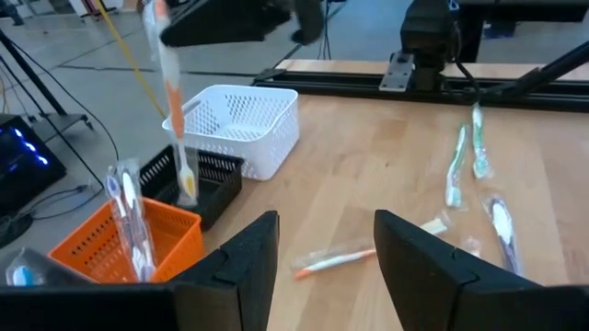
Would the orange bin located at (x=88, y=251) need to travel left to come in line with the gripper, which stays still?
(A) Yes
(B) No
B
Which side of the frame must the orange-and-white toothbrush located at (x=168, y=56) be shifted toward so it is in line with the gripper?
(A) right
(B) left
A
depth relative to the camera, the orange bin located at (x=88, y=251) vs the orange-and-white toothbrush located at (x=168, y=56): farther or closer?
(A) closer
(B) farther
B
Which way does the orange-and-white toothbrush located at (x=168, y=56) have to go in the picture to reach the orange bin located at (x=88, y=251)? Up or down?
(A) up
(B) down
B
